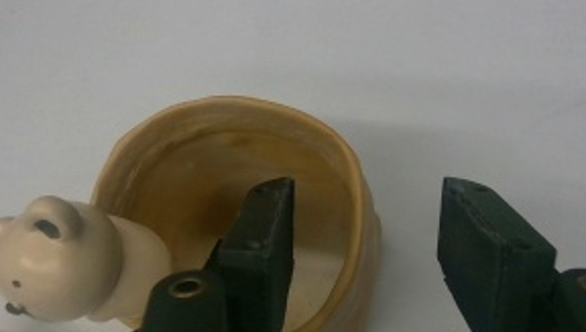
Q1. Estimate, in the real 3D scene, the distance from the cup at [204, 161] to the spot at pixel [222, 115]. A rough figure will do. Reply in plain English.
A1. roughly 1 inch

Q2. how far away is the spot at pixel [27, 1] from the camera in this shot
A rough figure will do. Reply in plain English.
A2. Close to 11 inches.

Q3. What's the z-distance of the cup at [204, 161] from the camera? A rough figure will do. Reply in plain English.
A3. Its depth is about 5 inches.

